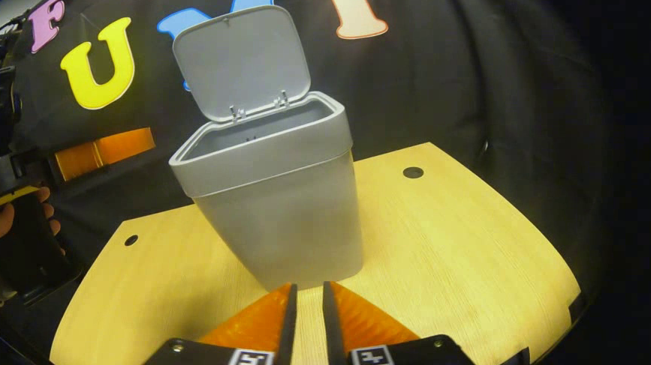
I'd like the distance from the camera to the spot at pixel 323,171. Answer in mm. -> 246 mm
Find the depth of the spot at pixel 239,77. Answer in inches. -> 12.8 in
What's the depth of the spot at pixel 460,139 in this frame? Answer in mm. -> 772 mm
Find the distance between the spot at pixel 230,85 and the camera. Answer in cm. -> 33.0 cm
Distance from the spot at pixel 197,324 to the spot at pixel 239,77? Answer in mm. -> 471 mm
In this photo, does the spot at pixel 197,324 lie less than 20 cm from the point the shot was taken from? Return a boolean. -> false
